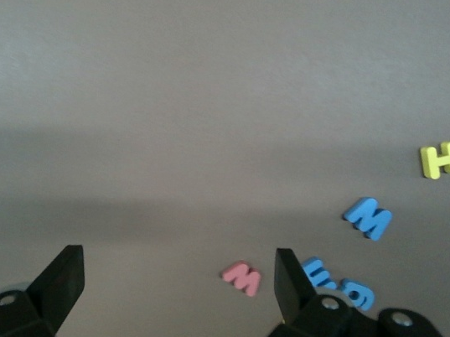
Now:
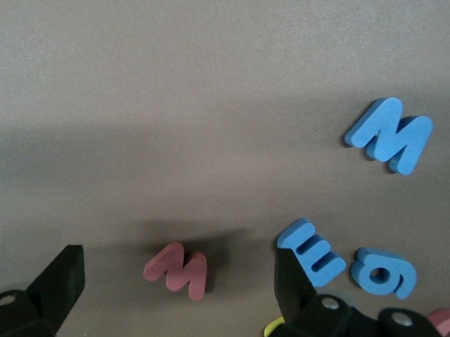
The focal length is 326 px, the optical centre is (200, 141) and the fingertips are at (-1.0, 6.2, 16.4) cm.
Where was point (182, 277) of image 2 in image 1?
[245, 282]
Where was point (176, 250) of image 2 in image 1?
[244, 265]
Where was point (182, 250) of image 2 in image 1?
[247, 266]
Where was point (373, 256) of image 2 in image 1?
[351, 283]
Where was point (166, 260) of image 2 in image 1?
[236, 270]
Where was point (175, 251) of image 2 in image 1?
[244, 266]
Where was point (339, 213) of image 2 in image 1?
[336, 256]
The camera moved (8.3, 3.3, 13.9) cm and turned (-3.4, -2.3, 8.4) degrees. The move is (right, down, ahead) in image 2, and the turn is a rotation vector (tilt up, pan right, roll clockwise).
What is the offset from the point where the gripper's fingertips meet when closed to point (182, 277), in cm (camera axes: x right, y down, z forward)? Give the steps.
Match in image 1: (245, 282)
Lens distortion: small
Corrected for the turn = (245, 282) rotated by (3.4, 2.3, -8.4) degrees = (276, 252)
Shift in x = 276 - 182 = 94 px
Pixels from centre = 276 - 200 = 76 px
Depth = (focal length × move right - pixels from centre × move ahead) / shift = (326 × 8.3 - 76 × 13.9) / 94 = (2705.8 - 1056.4) / 94 = 1649.4 / 94 = 17.5 cm
Right of the camera = (x - centre x) × depth / focal length = (182 - 200) × 17.5 / 326 = -1.0 cm
Down from the camera = (y - centre y) × depth / focal length = (277 - 141) × 17.5 / 326 = 7.3 cm
From the fingertips = (right, down, depth) - fingertips = (-1.0, 7.3, 17.5) - (-1.0, 6.2, 16.4) = (0.0, 1.1, 1.1) cm
Would the fingertips close on that exact spot? maybe
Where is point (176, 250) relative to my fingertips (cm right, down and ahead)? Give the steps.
Match in image 1: (244, 265)
Lens distortion: small
Corrected for the turn = (244, 265) rotated by (3.4, 2.3, -8.4) degrees = (272, 236)
Shift in x = 272 - 176 = 96 px
Pixels from centre = 272 - 200 = 72 px
Depth = (focal length × move right - pixels from centre × move ahead) / shift = (326 × 8.3 - 72 × 13.9) / 96 = (2705.8 - 1000.8) / 96 = 1705 / 96 = 17.8 cm
Right of the camera = (x - centre x) × depth / focal length = (176 - 200) × 17.8 / 326 = -1.3 cm
Down from the camera = (y - centre y) × depth / focal length = (250 - 141) × 17.8 / 326 = 6.0 cm
From the fingertips = (right, down, depth) - fingertips = (-1.3, 6.0, 17.8) - (-1.0, 6.2, 16.4) = (-0.3, -0.2, 1.4) cm
Would the fingertips close on that exact spot? maybe
